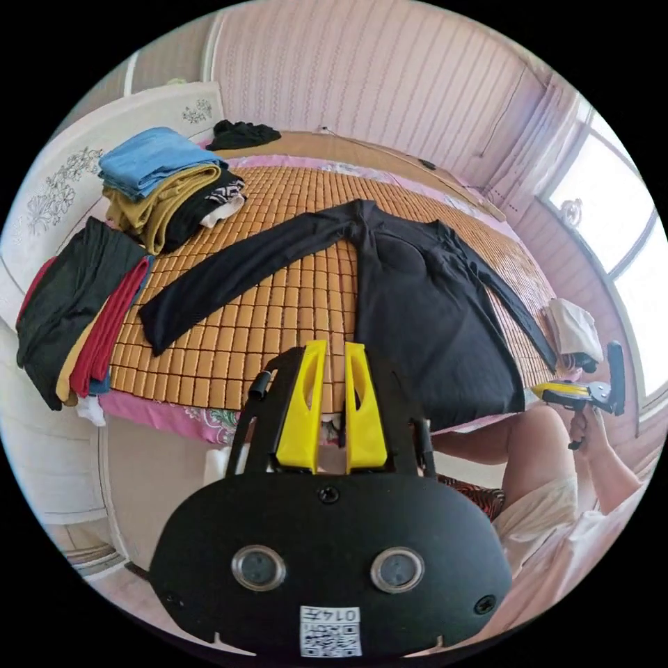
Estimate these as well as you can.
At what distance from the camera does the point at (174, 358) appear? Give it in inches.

10.3 in.

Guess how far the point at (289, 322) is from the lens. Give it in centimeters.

33.3 cm.

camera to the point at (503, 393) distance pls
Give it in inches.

13.7 in.

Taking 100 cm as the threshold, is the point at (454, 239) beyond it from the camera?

No.

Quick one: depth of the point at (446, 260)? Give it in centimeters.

50.5 cm.

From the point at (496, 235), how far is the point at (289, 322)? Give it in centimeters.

129.3 cm.

